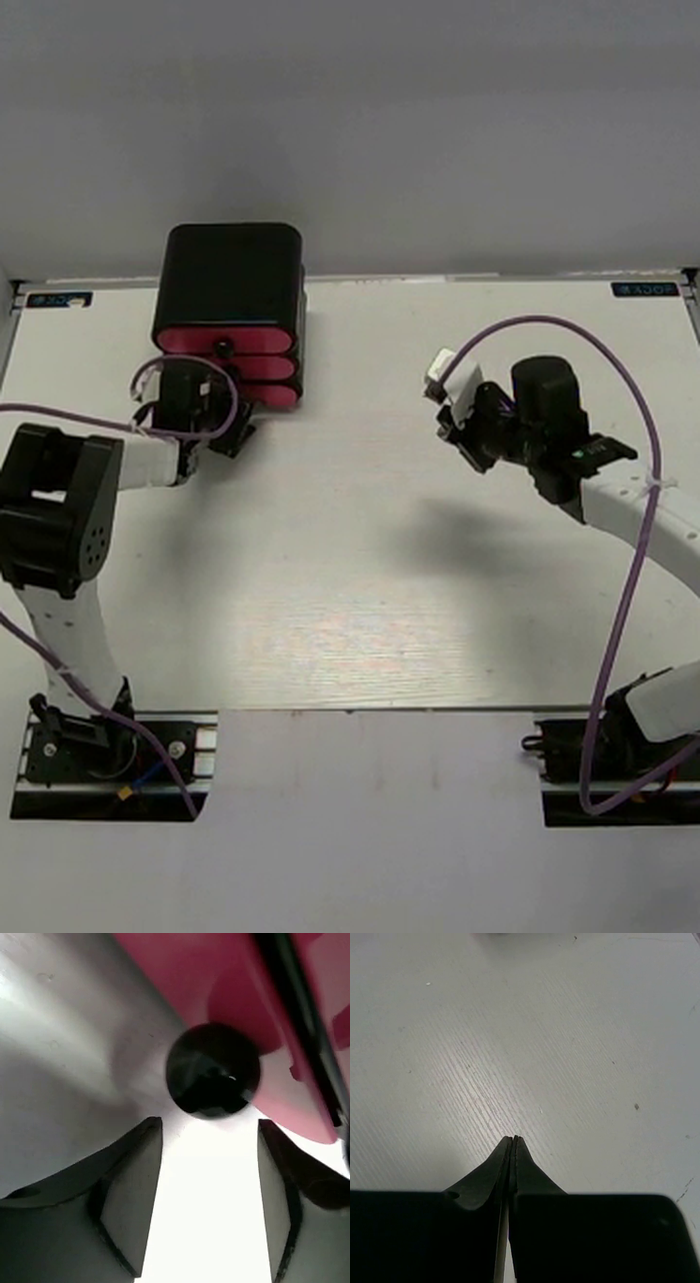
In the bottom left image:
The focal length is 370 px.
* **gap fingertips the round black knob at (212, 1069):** 0.057 meters
